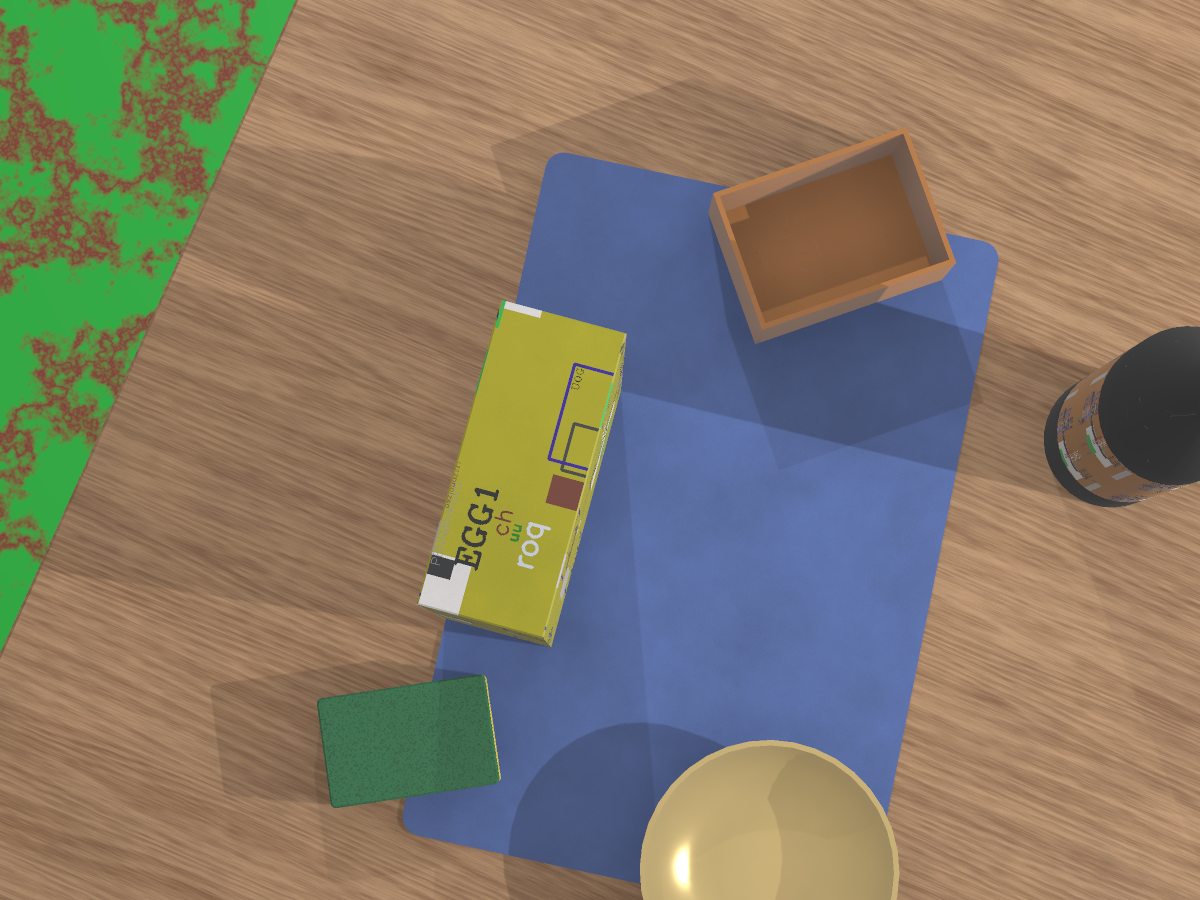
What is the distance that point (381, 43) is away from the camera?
55.62 inches

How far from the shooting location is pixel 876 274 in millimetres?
1396

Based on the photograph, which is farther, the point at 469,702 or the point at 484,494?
the point at 469,702

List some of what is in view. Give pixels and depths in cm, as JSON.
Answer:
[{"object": "sponge", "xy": [408, 741], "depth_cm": 134.7}]

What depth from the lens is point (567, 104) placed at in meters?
1.410

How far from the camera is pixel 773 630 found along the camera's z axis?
1379 millimetres

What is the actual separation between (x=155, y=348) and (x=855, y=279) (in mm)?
401

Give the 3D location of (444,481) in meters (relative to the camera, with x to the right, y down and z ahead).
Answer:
(-0.088, 0.018, 1.388)

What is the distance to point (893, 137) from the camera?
1.352 meters

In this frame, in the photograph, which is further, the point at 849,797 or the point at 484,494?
the point at 849,797

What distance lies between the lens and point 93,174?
6.873ft

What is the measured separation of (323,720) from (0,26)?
986 mm

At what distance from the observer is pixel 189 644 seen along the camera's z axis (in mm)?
1378

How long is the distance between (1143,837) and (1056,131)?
1.325ft

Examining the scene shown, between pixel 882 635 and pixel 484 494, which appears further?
pixel 882 635

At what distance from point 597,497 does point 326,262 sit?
0.674 feet

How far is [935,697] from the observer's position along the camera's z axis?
4.519 feet

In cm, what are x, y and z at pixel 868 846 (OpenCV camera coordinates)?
(14.8, 21.9, 135.0)
